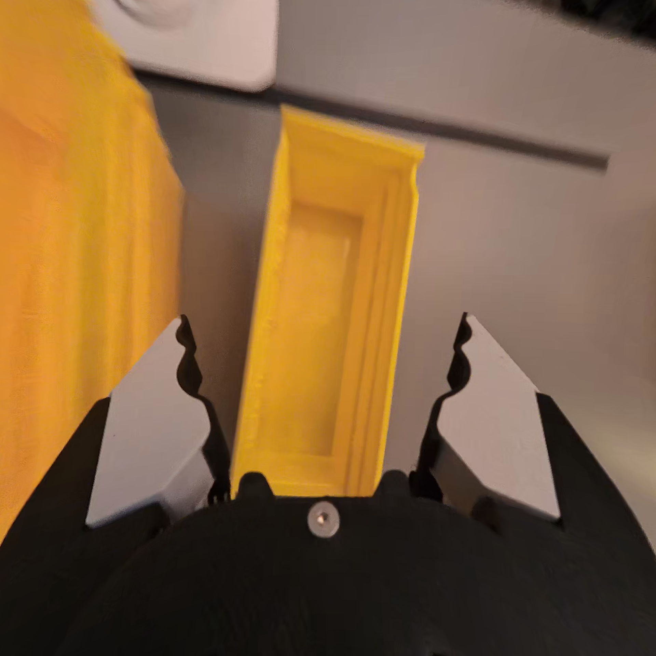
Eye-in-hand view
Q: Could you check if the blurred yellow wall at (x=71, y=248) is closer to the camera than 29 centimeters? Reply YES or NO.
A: YES
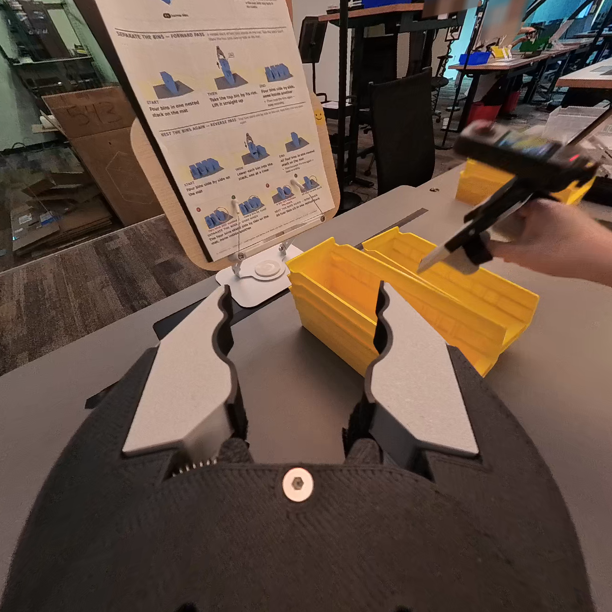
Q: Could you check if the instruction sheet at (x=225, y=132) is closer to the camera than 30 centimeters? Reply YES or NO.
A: NO
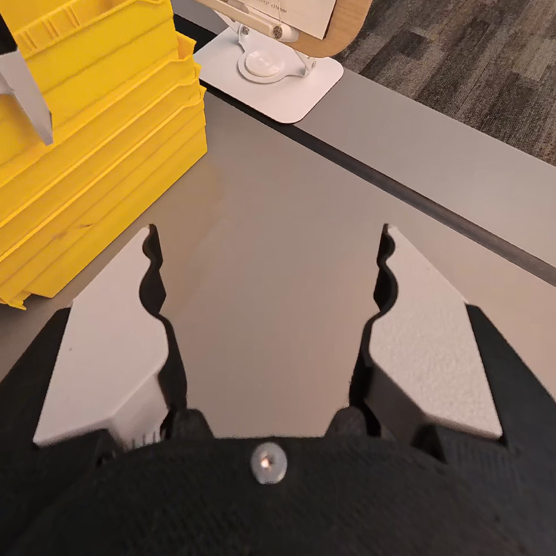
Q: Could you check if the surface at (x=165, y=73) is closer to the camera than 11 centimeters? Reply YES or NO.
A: NO
